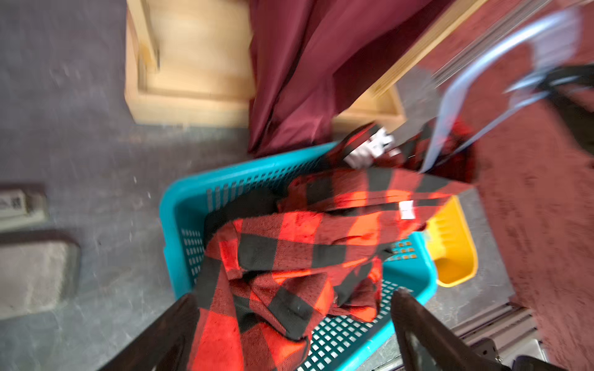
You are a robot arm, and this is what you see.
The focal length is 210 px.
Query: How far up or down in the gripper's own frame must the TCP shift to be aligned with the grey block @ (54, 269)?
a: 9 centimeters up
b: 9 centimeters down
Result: b
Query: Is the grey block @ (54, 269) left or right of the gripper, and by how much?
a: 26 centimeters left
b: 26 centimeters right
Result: a
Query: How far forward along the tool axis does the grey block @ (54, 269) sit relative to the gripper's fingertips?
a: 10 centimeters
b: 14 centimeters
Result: a
